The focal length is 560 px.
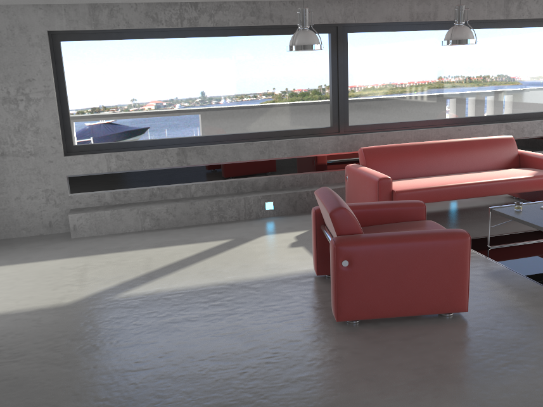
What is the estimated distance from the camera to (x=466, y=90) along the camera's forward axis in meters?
8.29

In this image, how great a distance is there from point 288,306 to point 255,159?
10.9ft

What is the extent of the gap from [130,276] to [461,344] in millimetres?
3150

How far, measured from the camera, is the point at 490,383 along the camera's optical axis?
3375 mm

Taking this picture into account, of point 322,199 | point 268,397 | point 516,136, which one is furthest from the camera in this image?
point 516,136

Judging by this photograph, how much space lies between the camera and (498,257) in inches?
218

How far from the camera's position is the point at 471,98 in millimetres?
8333

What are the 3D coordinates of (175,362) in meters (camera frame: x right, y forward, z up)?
(-0.65, 3.81, -1.08)

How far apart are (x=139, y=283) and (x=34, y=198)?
254 cm

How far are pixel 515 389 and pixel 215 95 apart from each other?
529cm

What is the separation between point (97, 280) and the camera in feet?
17.8

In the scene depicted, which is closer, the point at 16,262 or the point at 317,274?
the point at 317,274

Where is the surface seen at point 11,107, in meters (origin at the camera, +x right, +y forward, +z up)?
(-3.09, 6.71, 1.14)

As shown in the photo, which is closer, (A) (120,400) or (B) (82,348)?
(A) (120,400)

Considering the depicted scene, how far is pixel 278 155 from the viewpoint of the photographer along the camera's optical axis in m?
7.64

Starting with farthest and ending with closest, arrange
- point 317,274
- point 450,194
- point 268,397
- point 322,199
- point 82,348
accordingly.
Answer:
point 450,194, point 317,274, point 322,199, point 82,348, point 268,397

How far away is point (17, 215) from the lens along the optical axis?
275 inches

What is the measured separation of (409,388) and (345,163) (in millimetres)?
4841

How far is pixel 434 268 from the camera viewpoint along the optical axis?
4.14 m

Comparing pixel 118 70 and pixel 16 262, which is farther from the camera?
pixel 118 70

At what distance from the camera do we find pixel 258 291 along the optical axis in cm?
497

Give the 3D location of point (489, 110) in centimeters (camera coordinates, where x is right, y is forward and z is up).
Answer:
(329, 845, 141)

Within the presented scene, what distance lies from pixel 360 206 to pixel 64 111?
401 centimetres
